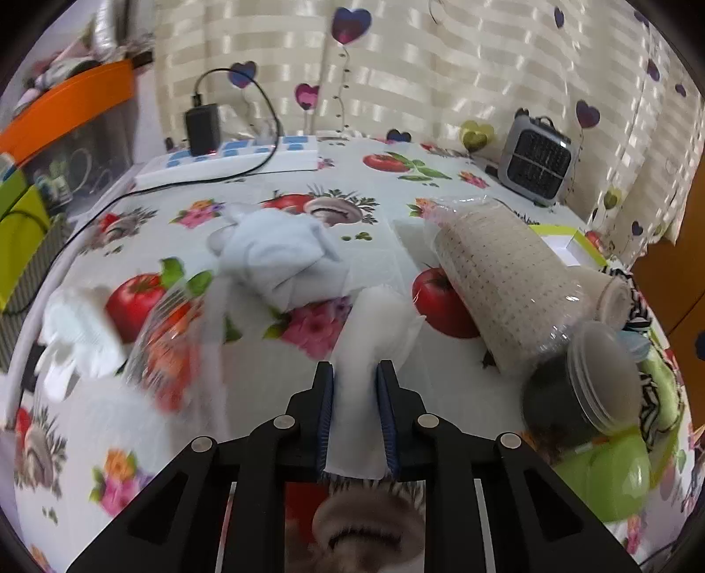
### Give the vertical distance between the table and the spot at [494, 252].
5.6 centimeters

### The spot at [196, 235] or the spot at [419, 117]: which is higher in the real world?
the spot at [419, 117]

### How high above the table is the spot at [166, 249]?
0.0 centimeters

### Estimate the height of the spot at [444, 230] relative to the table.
4.4 centimeters

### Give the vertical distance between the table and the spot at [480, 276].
4.2 centimeters

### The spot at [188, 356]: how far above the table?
2.6 centimeters

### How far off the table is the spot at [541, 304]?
5.8 centimeters

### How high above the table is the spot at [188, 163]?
2.3 centimeters

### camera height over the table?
14.2 centimeters

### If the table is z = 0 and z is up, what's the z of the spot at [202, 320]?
3.2 centimeters

